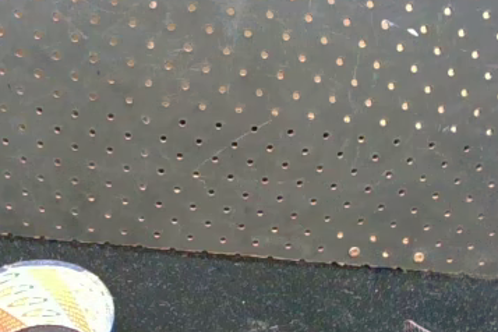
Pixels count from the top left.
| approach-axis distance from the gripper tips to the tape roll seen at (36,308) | 5.4 in. |
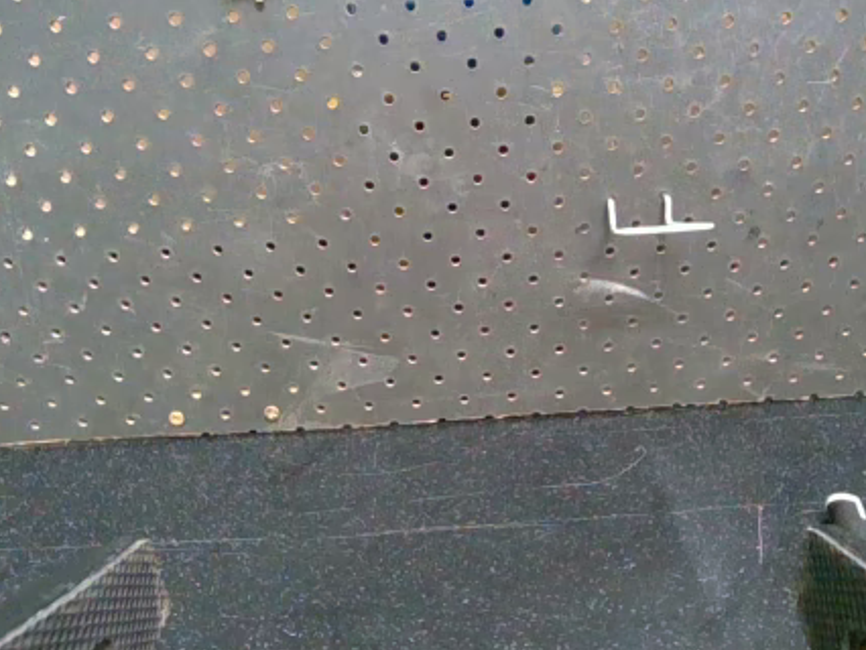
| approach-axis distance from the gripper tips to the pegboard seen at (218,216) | 9.0 in. |
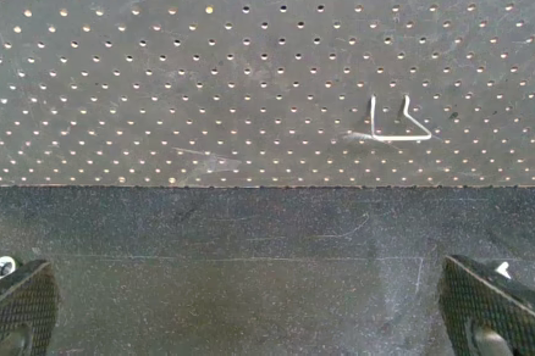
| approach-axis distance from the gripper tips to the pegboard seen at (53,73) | 8.9 in. |
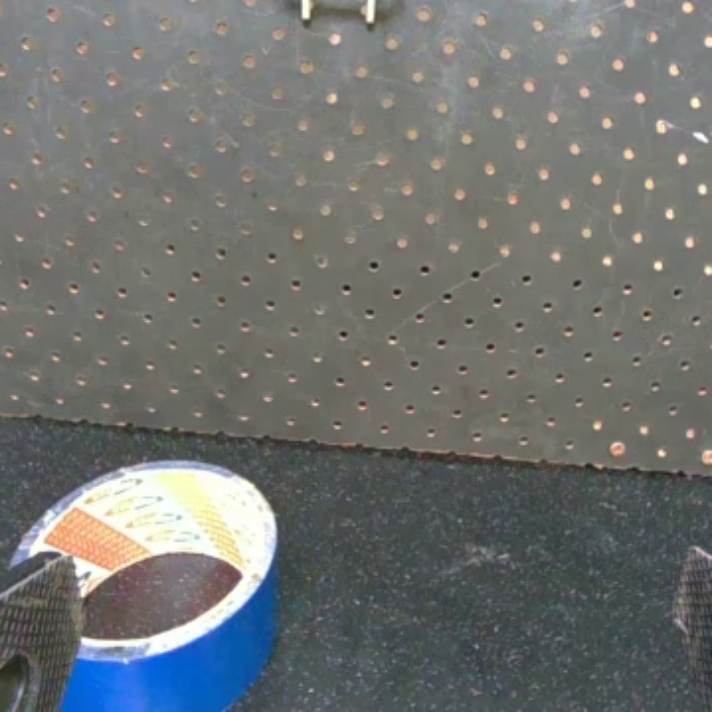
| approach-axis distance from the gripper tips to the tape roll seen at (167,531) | 5.4 in. |
